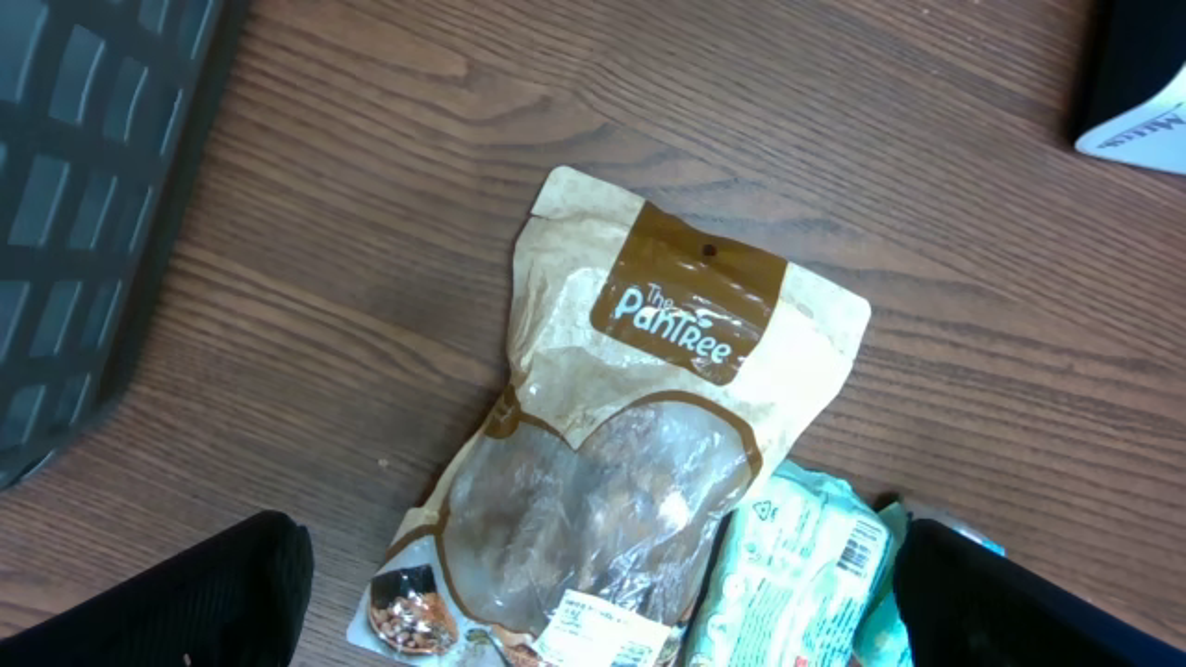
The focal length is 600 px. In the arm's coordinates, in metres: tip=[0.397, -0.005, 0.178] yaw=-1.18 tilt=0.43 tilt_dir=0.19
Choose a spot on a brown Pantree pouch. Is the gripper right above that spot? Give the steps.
Brown Pantree pouch: pixel (686, 341)
Where the gripper would land: (557, 405)
Error right in the image ≈ 0.054 m
Error up in the image ≈ 0.025 m
Image right, in the arm's axes = (cos(yaw), sin(yaw)) = (cos(-1.18), sin(-1.18)) = (0.381, -0.925)
Image up, in the arm's axes = (-sin(yaw), cos(yaw)) = (0.925, 0.381)
Move = error right · image right + error up · image up = 0.054 · (0.381, -0.925) + 0.025 · (0.925, 0.381) = (0.044, -0.040) m
Target = tip + move = (0.397, -0.005) + (0.044, -0.040) = (0.441, -0.045) m
Distance to move = √(0.044² + (-0.040)²) = 0.059 m
Lined up (within 0.02 m)? 0.059 ≥ 0.02, so no
